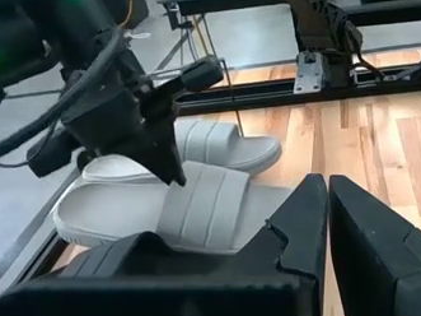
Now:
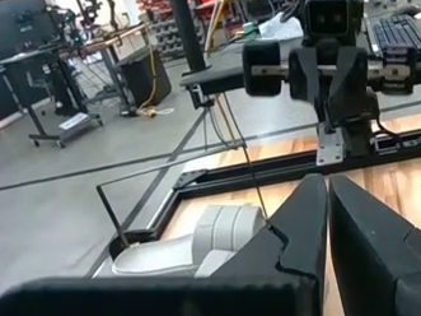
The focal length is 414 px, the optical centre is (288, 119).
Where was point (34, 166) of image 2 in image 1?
hidden
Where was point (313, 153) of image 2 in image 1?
[291, 81]
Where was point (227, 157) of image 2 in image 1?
hidden
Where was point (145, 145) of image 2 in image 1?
hidden
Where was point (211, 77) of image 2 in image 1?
out of view
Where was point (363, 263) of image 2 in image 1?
on the gripper
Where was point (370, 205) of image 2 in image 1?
on the gripper
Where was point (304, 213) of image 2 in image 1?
on the gripper
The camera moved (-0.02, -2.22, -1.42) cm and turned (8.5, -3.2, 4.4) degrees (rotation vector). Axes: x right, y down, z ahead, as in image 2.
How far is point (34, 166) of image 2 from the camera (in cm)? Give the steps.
Match in image 1: hidden, so can't triangulate
Depth ≈ 384.1 cm
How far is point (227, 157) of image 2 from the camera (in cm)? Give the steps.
Match in image 1: hidden, so can't triangulate
Depth ≈ 91.7 cm
